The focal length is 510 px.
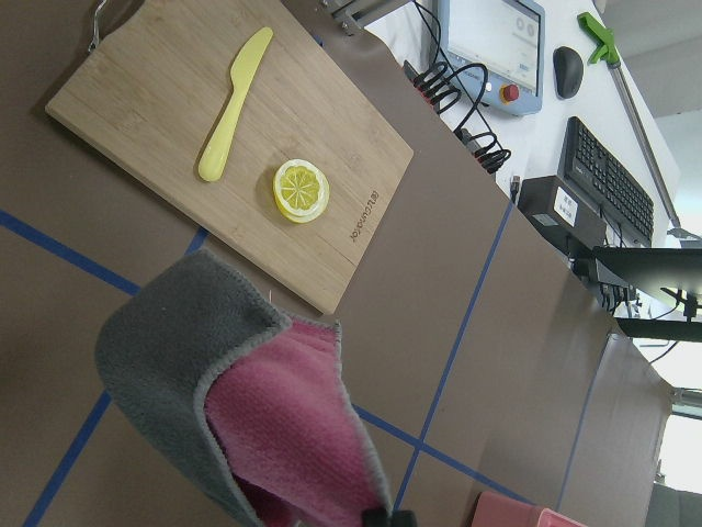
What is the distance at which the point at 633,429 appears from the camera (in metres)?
1.093

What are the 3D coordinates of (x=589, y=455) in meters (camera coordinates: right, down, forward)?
(0.452, 0.358, 0.967)

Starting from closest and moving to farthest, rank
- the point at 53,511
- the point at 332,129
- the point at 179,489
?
the point at 53,511 → the point at 179,489 → the point at 332,129

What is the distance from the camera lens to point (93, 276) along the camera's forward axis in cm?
42.5

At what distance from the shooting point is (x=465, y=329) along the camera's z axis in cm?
73.2

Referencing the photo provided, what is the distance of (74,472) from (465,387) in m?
0.502

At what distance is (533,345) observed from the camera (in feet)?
2.768

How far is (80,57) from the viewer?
41.7cm

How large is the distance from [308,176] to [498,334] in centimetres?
42.3

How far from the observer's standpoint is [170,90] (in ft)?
1.476

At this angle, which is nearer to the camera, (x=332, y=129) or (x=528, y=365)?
(x=332, y=129)

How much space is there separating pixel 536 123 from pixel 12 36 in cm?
92.3

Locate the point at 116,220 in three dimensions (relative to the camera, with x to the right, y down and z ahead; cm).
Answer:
(-20.0, -4.0, 43.6)

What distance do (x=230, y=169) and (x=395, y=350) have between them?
1.002ft

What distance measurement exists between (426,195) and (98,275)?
414 millimetres

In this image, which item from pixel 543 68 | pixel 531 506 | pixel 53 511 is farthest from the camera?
pixel 543 68

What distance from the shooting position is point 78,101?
0.404 m

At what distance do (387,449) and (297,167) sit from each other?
36.3cm

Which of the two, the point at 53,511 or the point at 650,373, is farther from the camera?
the point at 650,373

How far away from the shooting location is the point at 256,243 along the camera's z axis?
0.503 metres

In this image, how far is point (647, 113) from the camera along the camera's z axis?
1419mm

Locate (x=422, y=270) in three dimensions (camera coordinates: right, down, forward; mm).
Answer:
(94, 6, 676)

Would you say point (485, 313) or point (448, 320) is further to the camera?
point (485, 313)
